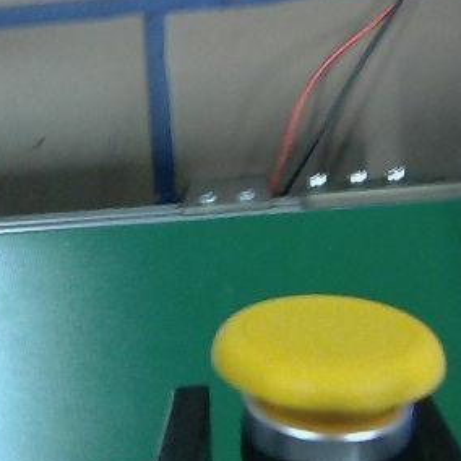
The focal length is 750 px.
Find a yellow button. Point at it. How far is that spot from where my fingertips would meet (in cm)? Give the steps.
Where the fingertips would meet: at (300, 436), depth ≈ 16.0 cm
Yellow button: at (325, 361), depth ≈ 13.4 cm
Forward = object depth − fingertip depth = 13.4 − 16.0 = -2.6 cm
Right of the fingertips ≈ 0.3 cm
Down from the fingertips ≈ -2.3 cm
Distance = √(forward² + right² + down²) = √((-2.6)² + 0.3² + (-2.3)²) = 3.5 cm
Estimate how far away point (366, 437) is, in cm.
12.9
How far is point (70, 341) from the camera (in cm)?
28.0
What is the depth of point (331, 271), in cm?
27.6
